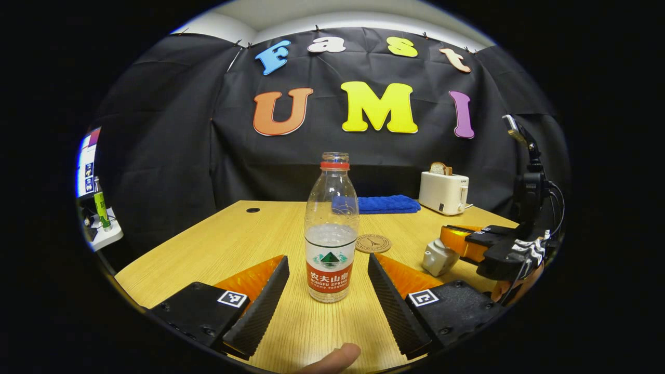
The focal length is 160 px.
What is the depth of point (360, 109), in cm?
63.6
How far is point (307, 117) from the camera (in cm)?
65.8
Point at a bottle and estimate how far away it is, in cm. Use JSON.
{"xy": [331, 213], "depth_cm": 15.8}
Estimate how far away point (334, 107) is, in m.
0.649
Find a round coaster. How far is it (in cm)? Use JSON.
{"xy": [372, 243], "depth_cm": 34.0}
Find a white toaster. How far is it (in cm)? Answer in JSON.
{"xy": [444, 188], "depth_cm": 48.7}
